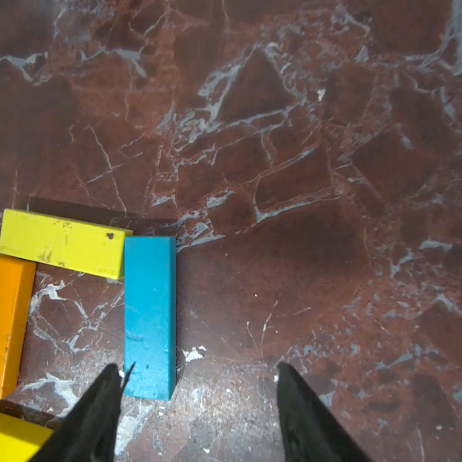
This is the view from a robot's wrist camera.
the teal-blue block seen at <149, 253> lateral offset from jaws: 1.1 inches to the left.
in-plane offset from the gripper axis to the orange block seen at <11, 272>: 4.9 inches to the left and 1.0 inches down.
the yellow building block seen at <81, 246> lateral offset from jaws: 2.9 inches to the left.
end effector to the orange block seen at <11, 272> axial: 3.4 inches.
